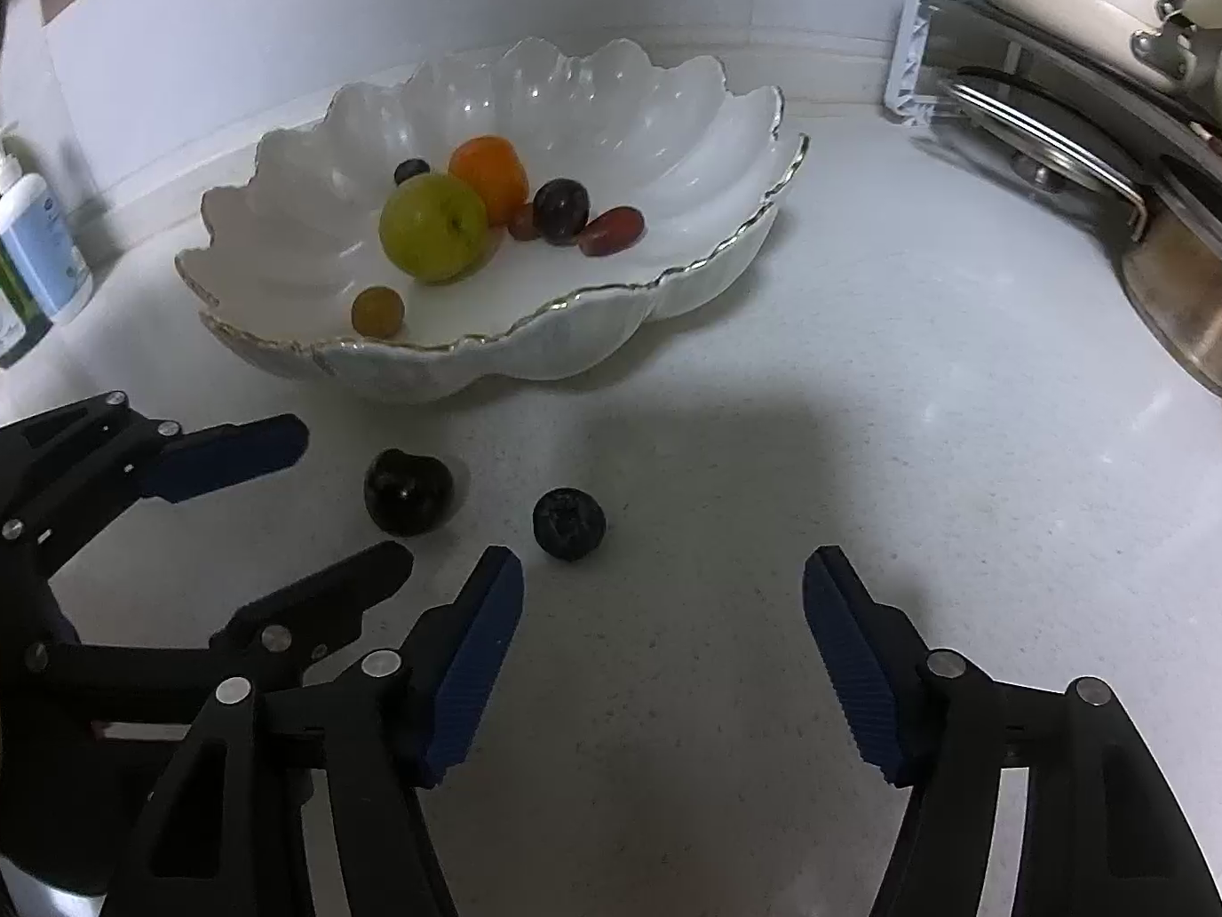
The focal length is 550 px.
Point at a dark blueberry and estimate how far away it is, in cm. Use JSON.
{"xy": [567, 519], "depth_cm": 15.6}
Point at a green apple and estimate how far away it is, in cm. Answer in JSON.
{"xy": [434, 214], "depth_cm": 19.9}
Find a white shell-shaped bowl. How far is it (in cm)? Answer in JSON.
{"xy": [666, 142], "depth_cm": 28.0}
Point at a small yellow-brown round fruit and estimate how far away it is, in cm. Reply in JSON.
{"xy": [376, 314], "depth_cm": 19.6}
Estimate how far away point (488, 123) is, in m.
0.297
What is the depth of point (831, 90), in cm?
40.6
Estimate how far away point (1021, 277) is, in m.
0.265
